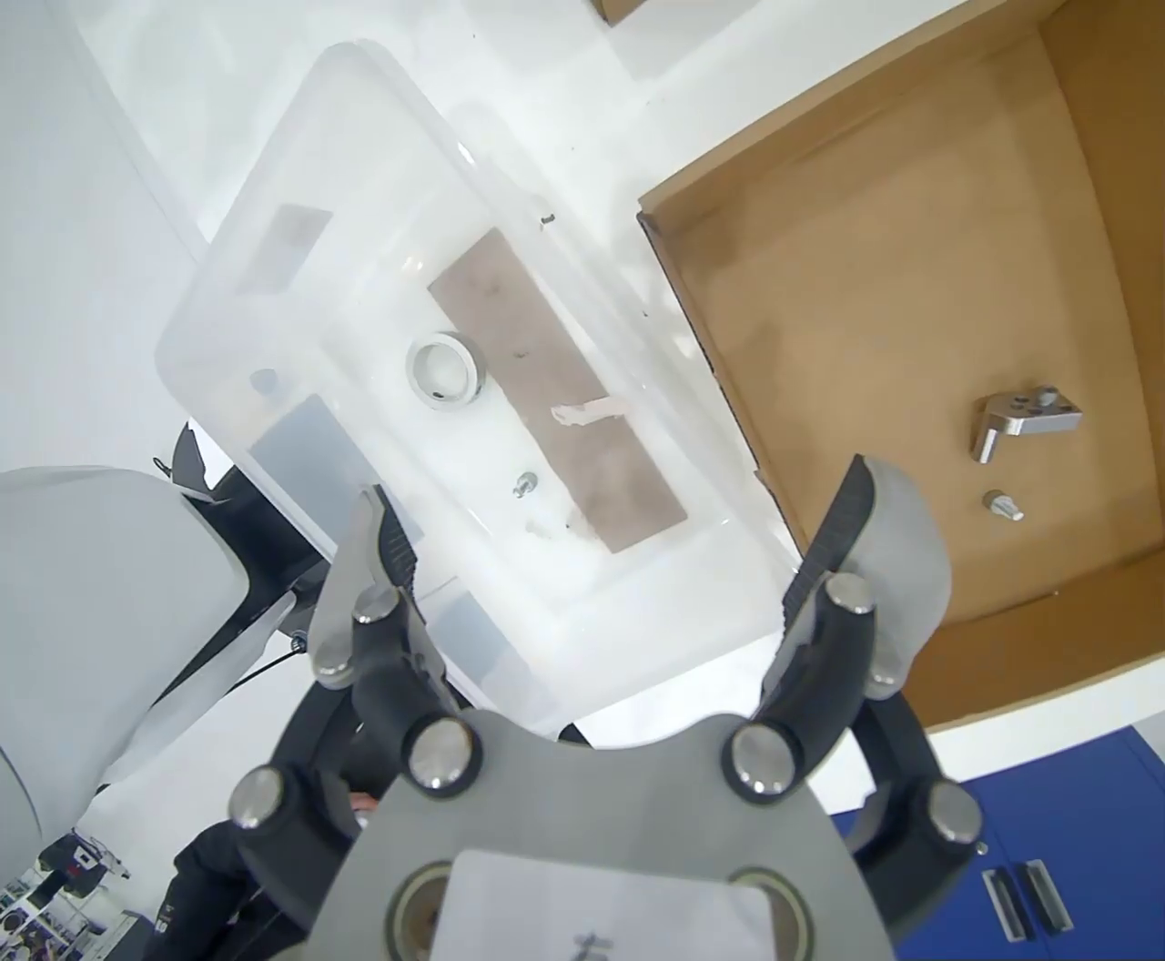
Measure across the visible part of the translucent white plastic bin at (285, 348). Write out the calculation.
True span ≈ 38.5 cm
Edge pixels: (242, 190), (710, 658)
Span in pixels = √((710 − 242)² + (658 − 190)²) = 662 px
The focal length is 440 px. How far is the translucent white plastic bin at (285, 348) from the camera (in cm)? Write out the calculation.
Depth = focal length × true span / span in pixels = 440 × 38.5 / 662 = 25.6 cm
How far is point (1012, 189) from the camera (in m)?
0.201
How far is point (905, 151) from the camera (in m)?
0.202
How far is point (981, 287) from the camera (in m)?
0.217
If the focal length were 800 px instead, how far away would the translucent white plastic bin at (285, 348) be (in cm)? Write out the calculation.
Depth = focal length × true span / span in pixels = 800 × 38.5 / 662 = 46.5 cm
